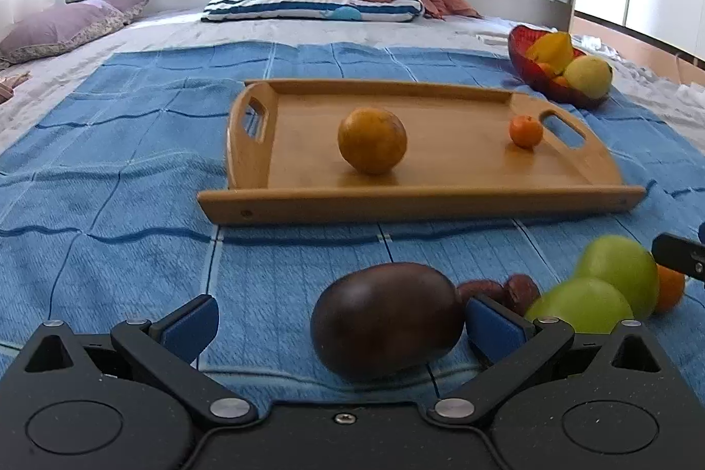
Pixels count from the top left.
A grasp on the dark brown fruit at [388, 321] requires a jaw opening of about 0.06 meters.
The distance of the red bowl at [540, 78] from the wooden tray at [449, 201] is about 0.44 meters.
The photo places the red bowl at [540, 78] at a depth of 0.55 meters.
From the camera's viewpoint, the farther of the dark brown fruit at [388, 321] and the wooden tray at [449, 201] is the wooden tray.
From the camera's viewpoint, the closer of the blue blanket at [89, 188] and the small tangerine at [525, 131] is the blue blanket.
